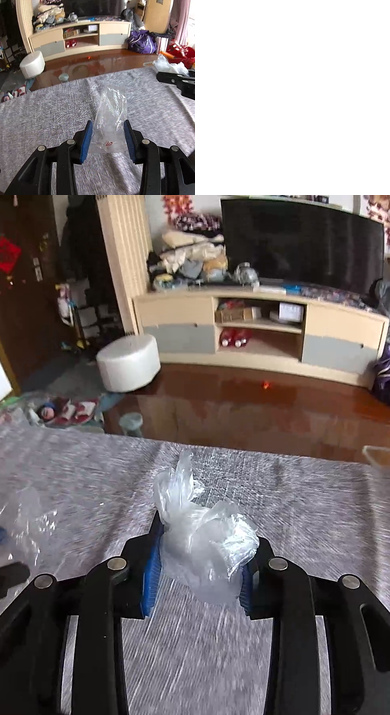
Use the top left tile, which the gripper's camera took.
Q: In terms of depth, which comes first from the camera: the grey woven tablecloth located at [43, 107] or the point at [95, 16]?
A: grey woven tablecloth located at [43, 107]
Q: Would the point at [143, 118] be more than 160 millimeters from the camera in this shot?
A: yes
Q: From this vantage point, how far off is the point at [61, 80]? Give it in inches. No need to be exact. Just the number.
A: 16
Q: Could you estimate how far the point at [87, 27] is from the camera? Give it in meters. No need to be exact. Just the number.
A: 1.21
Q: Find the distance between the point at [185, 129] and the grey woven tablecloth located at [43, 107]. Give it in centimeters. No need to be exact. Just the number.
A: 47
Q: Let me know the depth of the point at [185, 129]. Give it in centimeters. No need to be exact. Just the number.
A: 22
